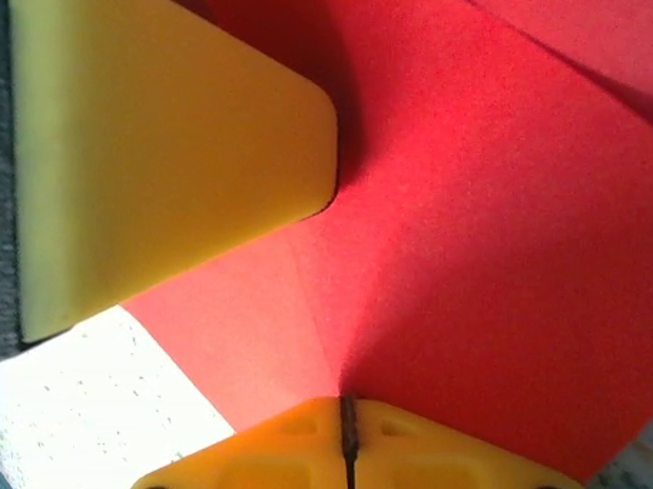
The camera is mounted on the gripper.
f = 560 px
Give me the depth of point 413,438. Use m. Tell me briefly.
From where the picture was taken, point 413,438 is about 0.075 m away.
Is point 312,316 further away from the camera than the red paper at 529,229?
Yes.
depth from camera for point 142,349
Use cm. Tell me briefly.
In camera coordinates, point 142,349 has a depth of 14.5 cm.
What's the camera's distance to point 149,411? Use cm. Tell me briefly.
From where the picture was taken, point 149,411 is about 15.3 cm away.
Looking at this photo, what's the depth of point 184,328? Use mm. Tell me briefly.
Relative to the camera, point 184,328 sits at a depth of 126 mm.
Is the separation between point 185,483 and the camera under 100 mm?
Yes.
